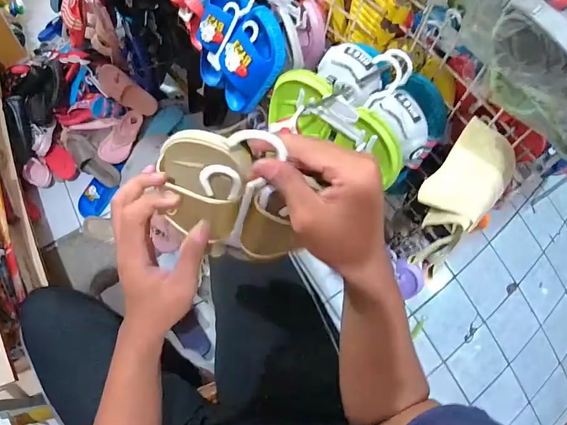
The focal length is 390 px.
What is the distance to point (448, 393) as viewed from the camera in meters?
1.071

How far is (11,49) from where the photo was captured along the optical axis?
1.168 m

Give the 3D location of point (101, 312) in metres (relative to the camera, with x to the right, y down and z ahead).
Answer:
(-0.194, 0.115, 0.378)

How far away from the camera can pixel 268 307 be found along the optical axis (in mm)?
567

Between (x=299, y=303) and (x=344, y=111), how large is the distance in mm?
286

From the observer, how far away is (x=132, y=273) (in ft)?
1.064

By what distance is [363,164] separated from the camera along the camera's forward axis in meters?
0.267

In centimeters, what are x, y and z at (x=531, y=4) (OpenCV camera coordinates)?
(19.5, -14.3, 21.3)

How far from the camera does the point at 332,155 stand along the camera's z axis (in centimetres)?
26.8

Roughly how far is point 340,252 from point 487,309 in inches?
45.00

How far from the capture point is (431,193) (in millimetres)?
443

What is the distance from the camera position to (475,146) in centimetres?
43.9

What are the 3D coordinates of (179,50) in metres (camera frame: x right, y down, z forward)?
(-0.299, -0.476, 1.035)

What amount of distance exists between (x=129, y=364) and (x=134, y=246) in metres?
0.127

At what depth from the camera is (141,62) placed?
102.6 centimetres

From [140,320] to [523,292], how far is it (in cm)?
134.6
